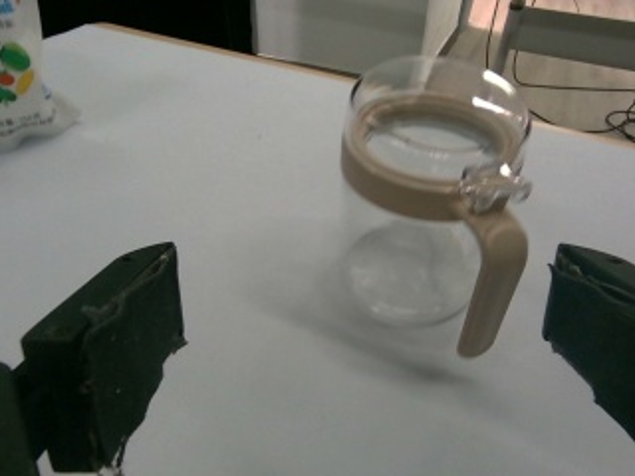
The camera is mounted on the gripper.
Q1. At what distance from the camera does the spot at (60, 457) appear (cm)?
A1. 7 cm.

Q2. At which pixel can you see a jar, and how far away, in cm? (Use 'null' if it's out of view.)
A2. (427, 195), 17 cm

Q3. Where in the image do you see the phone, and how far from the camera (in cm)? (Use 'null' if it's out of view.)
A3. null

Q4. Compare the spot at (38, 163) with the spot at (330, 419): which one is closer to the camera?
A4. The spot at (330, 419).

